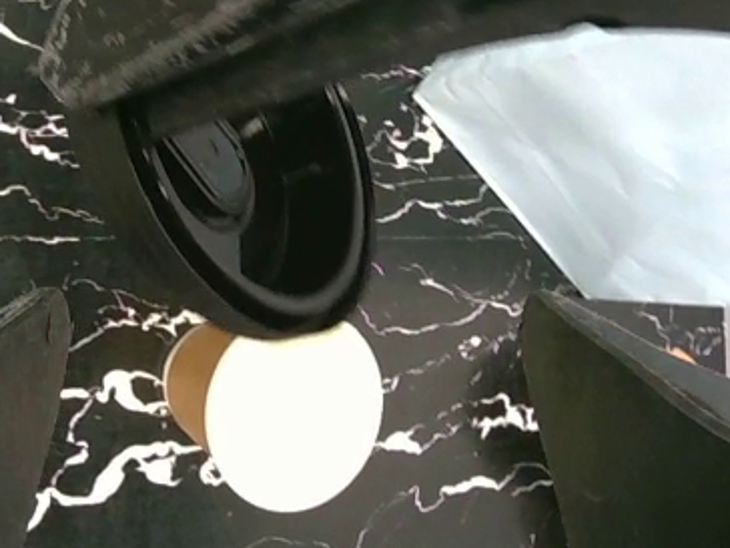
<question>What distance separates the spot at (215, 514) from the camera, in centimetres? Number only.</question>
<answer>43.0</answer>
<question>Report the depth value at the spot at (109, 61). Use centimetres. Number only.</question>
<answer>11.0</answer>
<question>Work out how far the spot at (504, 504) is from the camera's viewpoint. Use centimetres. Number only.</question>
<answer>55.3</answer>
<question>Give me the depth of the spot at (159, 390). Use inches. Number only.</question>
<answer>16.1</answer>
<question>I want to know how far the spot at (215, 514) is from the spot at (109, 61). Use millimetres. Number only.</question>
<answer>361</answer>
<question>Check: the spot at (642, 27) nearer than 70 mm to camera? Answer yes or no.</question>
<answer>no</answer>
